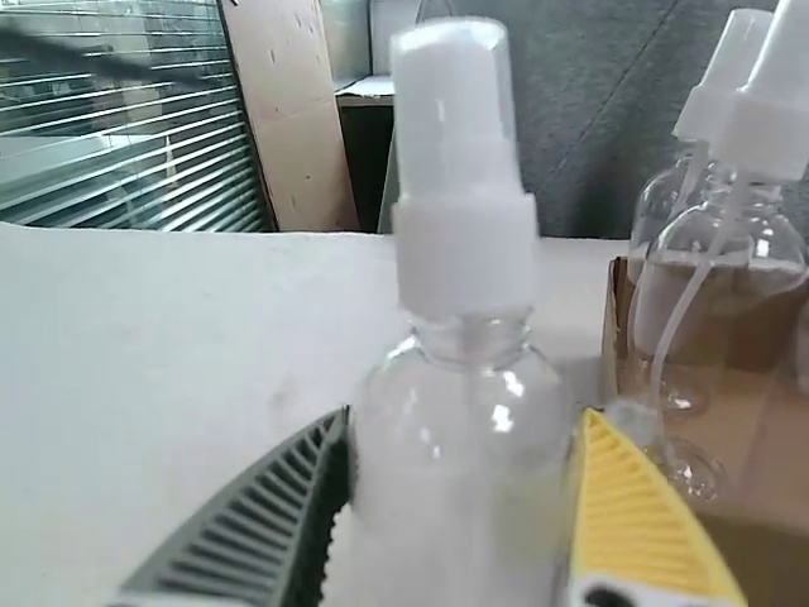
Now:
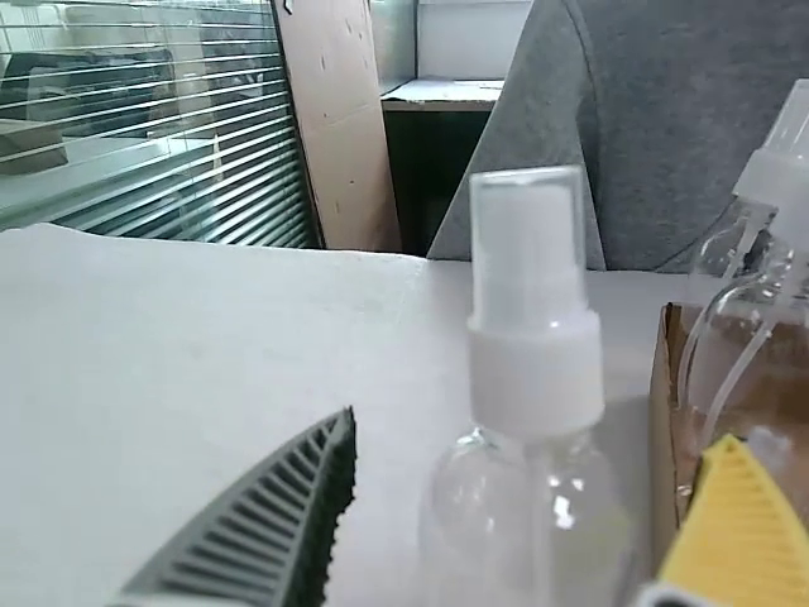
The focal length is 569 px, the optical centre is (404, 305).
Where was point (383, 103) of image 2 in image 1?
[338, 98]
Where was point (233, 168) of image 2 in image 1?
[181, 163]
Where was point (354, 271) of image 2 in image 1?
[302, 251]
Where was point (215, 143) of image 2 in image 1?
[161, 137]
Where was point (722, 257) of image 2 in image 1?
[665, 200]
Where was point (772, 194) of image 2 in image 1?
[712, 127]
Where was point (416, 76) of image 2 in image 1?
[371, 73]
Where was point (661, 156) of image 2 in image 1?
[608, 126]
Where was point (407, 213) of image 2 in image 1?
[367, 209]
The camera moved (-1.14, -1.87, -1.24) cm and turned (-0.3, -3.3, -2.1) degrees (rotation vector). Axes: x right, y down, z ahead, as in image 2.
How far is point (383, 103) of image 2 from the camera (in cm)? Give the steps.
Match in image 1: (338, 98)
Lens distortion: small
Without the rotation = (338, 98) rotated by (0.3, 3.3, 2.1) degrees = (379, 94)
Disparity in y = 94 - 103 = -9 px, too small to triangulate
Estimated depth: about 151.5 cm
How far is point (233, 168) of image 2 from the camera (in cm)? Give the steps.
Match in image 1: (181, 163)
Lens distortion: small
Without the rotation = (181, 163) rotated by (0.3, 3.3, 2.1) degrees = (223, 155)
Disparity in y = 155 - 168 = -13 px
Pixels from centre = 155 - 305 = -150 px
Depth = (focal length * move down - pixels from centre * move ahead) / disparity = (569 * (-1.87) - (-150) * (-1.24)) / (-13) = (-1064.03 - 186) / (-13) = -1250.03 / (-13) = 96.2 cm
